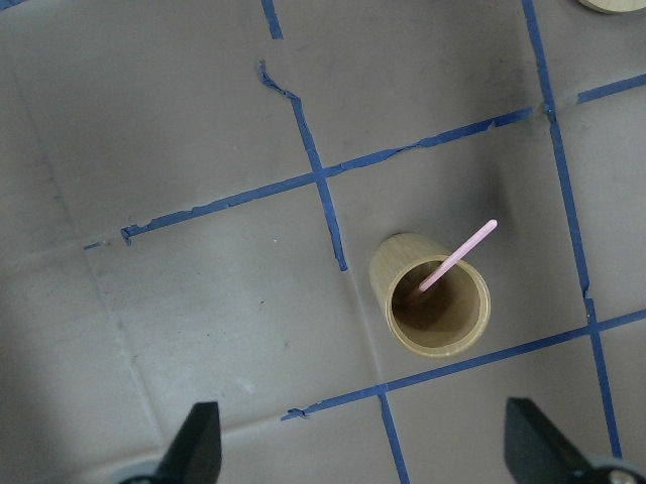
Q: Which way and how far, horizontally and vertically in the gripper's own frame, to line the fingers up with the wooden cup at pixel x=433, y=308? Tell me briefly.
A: It's 9.1 cm to the right and 3.3 cm down.
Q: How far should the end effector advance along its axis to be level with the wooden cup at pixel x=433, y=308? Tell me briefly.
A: Around 28.8 cm forward.
